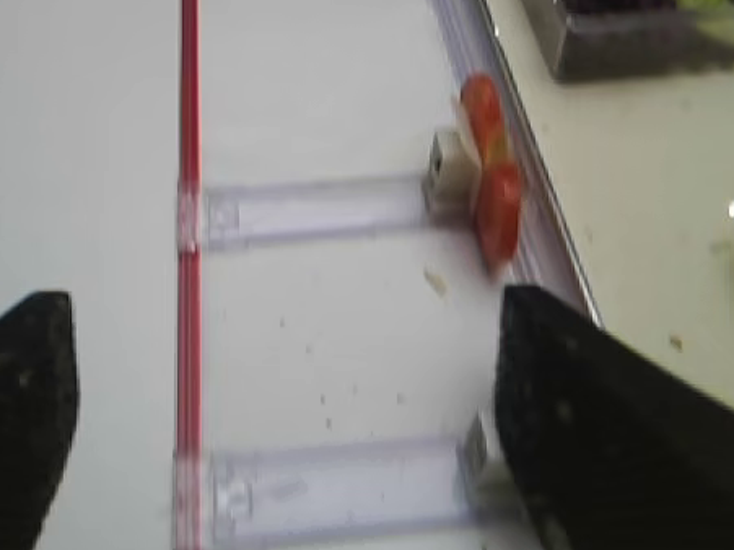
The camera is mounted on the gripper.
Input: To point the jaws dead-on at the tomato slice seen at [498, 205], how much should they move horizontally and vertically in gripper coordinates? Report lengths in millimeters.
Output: It's 99 millimeters to the right and 81 millimeters down in the gripper's frame.
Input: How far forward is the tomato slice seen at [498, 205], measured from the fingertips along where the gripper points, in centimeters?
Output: Roughly 22.4 centimeters.
